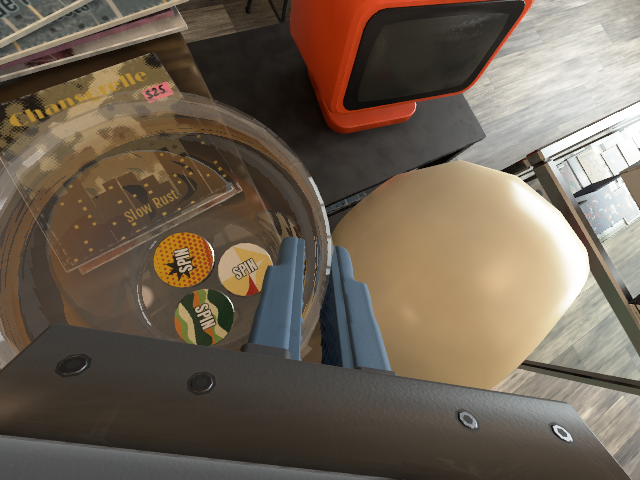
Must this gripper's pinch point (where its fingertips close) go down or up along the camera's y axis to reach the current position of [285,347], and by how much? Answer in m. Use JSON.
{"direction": "down", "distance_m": 0.019}

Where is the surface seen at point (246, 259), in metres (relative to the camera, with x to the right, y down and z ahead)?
(-0.075, 0.020, 0.321)

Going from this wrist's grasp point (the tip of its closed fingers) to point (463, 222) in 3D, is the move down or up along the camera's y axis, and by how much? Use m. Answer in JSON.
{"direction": "up", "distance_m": 0.026}

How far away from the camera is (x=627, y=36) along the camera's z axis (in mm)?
2316

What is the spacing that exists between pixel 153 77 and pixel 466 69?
493mm

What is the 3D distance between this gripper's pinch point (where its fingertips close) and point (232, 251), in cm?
18.7

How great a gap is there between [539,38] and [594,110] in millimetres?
597

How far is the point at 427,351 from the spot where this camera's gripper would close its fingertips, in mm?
185

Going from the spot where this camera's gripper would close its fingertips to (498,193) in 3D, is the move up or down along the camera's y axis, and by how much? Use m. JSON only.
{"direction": "up", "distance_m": 0.057}

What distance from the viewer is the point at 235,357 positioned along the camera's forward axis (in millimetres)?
61

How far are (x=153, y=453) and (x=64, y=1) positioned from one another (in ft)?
1.53

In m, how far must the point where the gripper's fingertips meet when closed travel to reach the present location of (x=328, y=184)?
0.51

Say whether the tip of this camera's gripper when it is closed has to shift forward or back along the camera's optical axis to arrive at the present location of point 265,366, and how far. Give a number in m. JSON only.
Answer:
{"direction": "back", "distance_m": 0.092}

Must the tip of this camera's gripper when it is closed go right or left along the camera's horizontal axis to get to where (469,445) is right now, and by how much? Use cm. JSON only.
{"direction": "right", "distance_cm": 3.1}

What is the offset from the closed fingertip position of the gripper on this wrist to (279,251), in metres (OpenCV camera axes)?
(-0.013, -0.004, -0.018)

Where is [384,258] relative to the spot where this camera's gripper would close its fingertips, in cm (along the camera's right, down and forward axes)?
(6.7, 0.9, 15.3)

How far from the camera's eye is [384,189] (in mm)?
385

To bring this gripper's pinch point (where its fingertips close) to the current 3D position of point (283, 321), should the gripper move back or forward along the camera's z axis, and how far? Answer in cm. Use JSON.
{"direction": "back", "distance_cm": 6.1}

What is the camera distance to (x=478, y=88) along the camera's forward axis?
1.86 m

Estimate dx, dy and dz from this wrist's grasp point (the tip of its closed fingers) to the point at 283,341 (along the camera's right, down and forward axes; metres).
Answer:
(-0.006, 0.018, -0.068)
